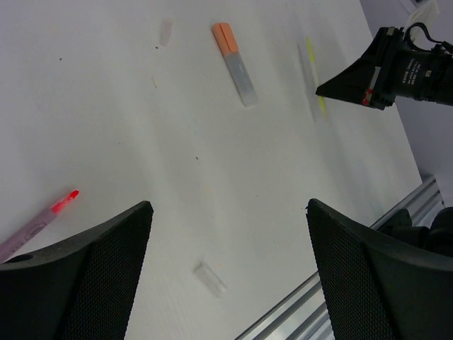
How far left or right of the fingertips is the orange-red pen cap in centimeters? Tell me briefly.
For the orange-red pen cap: 0.7 cm left.

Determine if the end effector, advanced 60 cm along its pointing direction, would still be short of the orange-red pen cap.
No.

